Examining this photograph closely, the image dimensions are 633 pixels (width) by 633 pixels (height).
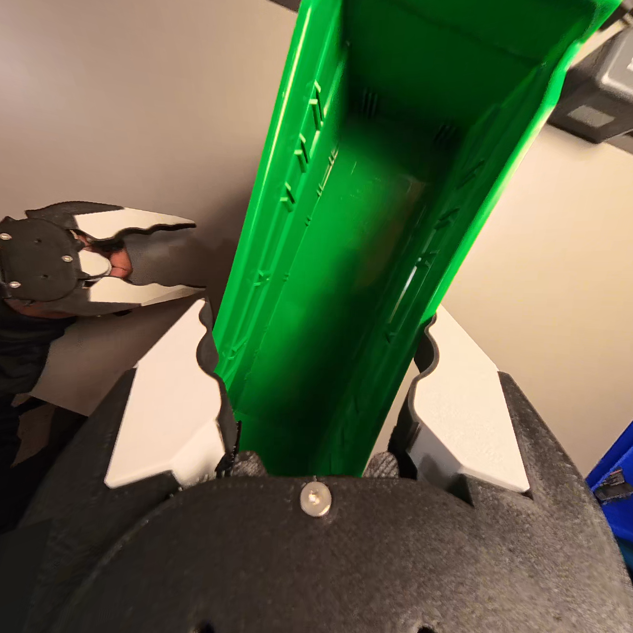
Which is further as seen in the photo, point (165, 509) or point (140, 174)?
point (140, 174)

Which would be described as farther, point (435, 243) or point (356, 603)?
point (435, 243)

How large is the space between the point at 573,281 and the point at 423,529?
15.81 inches

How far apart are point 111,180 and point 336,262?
0.305 metres

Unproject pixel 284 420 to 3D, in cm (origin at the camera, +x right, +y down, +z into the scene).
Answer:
(-3.0, 9.6, 24.4)

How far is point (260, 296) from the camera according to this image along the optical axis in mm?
176

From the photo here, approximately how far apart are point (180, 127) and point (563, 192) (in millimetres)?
434

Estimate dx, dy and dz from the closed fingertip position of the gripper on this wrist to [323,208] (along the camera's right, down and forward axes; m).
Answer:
(0.007, -0.070, 0.055)

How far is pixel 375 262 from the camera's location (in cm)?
21.1

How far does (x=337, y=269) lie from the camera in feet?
0.707

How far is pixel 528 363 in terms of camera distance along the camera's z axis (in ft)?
1.128

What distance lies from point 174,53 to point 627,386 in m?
0.669

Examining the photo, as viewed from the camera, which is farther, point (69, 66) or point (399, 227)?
point (69, 66)

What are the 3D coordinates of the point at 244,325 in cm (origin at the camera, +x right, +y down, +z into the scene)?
(-4.5, 0.6, 16.6)

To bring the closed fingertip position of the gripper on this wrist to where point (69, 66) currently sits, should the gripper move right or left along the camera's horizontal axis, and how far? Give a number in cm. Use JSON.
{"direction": "left", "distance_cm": 26.9}

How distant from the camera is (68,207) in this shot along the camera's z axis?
24.3 cm

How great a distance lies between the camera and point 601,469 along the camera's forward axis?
0.369 m

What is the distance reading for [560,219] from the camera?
0.301 metres

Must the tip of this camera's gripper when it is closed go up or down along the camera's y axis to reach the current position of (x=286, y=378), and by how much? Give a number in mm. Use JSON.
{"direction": "down", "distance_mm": 70}

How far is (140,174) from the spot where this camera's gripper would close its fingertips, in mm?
304

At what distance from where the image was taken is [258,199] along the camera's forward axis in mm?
123

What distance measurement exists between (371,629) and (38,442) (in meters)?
0.674

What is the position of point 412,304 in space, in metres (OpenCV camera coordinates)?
(0.050, -0.006, 0.137)

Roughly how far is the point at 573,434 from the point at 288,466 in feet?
1.318

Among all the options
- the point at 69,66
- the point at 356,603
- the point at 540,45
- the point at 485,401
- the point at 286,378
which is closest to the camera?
the point at 356,603

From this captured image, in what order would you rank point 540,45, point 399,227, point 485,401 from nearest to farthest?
point 485,401, point 540,45, point 399,227

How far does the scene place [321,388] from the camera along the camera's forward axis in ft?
0.779
